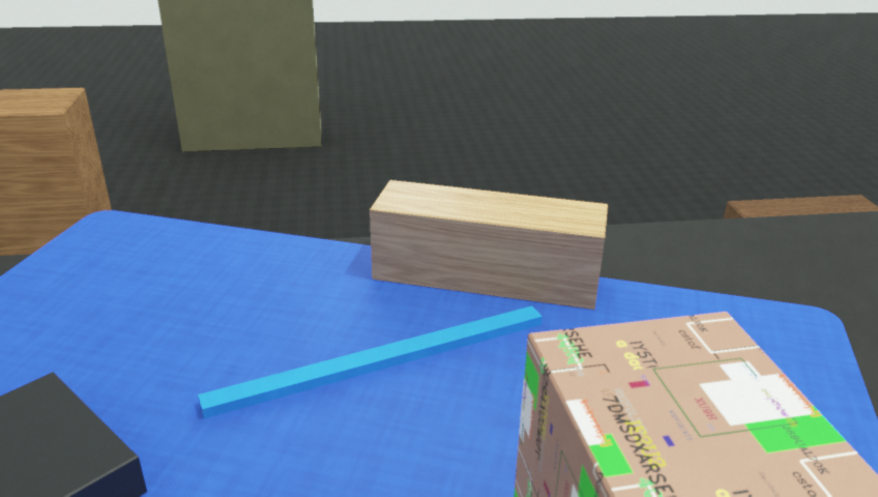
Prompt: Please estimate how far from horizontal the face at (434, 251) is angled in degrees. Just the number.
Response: 90

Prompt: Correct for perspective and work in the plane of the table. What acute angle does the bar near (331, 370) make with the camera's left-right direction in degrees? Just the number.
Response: 25

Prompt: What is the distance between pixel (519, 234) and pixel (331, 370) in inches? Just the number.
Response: 6

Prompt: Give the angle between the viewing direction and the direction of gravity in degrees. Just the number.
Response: 60

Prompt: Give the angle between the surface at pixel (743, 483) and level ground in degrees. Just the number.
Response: 0

